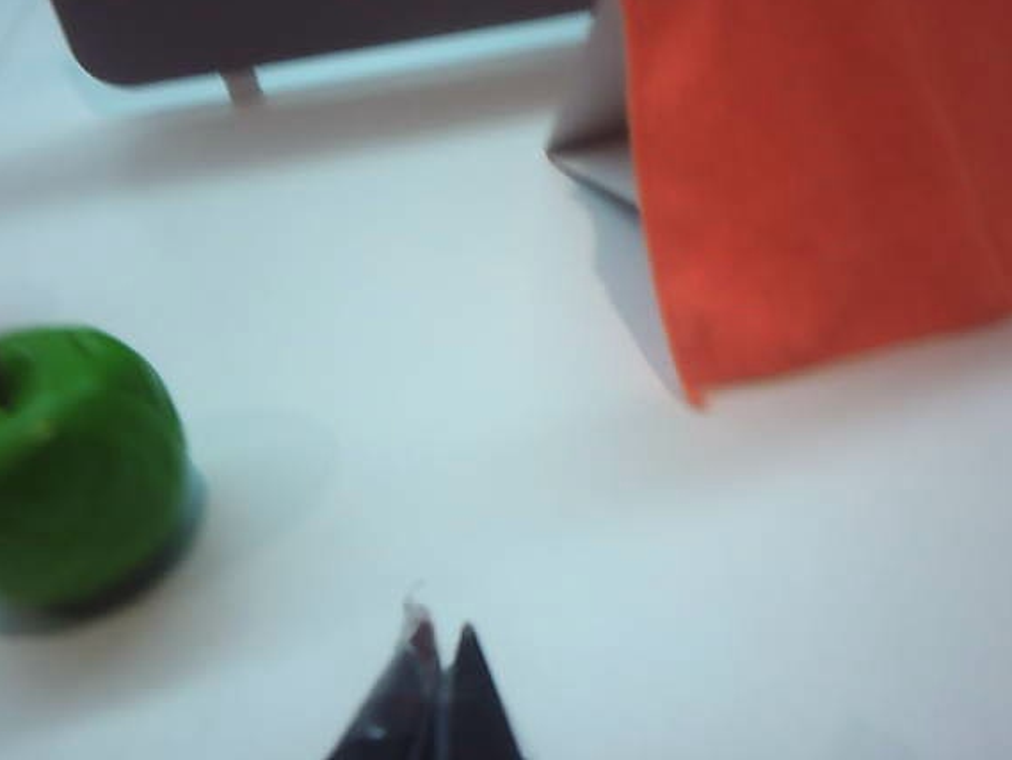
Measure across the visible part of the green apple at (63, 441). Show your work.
Real size ≈ 8.3 cm
Edges: (63, 326), (63, 604)
Apparent size = 604 − 326 = 278 px
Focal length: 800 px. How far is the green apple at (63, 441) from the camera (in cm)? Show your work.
Distance from the camera = focal length × real size / apparent size = 800 × 8.3 / 278 = 23.9 cm
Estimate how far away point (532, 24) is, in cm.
63.3
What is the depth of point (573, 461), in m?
0.289
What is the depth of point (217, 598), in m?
0.253
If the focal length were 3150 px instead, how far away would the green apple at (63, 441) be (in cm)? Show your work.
Distance from the camera = focal length × real size / apparent size = 3150 × 8.3 / 278 = 94.0 cm
